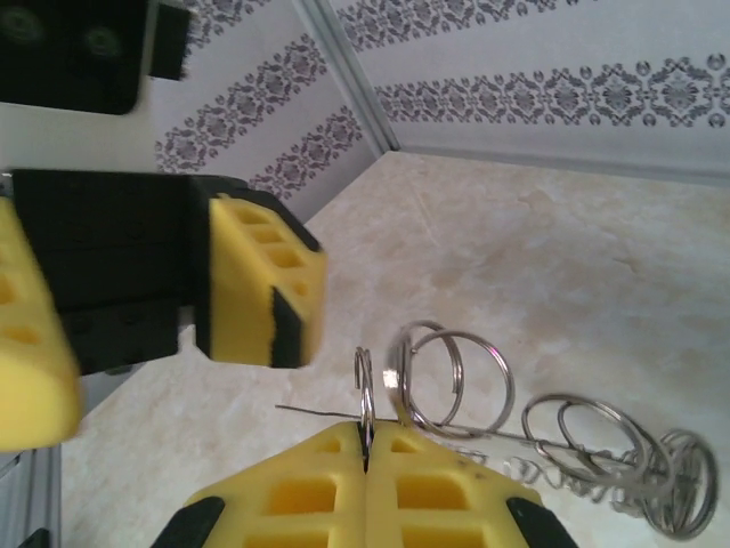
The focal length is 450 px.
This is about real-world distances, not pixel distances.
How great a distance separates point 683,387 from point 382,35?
608 mm

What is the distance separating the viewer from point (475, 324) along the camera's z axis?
434 millimetres

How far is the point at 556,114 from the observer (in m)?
0.540

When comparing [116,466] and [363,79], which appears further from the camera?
[363,79]

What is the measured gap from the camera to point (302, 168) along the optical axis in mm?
804

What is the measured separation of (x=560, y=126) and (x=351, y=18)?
1.232ft

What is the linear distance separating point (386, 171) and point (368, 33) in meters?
0.215

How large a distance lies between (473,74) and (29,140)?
1.888 ft

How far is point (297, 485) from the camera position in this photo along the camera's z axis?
0.235 feet

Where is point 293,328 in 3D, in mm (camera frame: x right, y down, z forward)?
(-18, 12, 114)

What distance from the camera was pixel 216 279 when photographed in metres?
0.147

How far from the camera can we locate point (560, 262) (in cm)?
43.7

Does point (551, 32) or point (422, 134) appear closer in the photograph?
point (551, 32)

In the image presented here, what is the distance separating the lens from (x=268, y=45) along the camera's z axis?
0.710 meters

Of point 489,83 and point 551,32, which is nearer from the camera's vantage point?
point 551,32

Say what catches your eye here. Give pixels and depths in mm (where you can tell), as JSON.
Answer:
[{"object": "metal frame post", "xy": [342, 69], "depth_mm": 772}, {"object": "keyring", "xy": [605, 462]}]

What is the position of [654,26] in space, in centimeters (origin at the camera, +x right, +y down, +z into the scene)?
(25.8, -22.5, 39.6)

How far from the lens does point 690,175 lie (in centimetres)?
45.6
